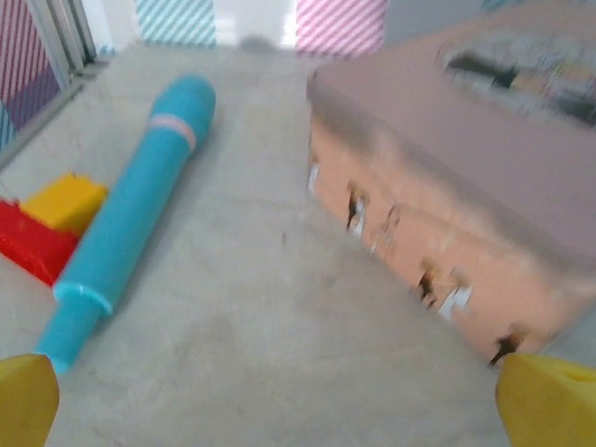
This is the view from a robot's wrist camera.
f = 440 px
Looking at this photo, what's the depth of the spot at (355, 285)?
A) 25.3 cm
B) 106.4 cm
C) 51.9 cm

A

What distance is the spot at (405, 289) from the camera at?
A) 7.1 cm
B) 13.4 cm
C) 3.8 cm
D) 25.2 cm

D

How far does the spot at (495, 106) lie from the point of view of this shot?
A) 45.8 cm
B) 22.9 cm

B

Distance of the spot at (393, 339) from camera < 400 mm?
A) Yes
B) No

A

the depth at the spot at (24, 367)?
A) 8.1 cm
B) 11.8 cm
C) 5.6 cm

A

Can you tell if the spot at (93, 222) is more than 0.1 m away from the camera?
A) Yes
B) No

A

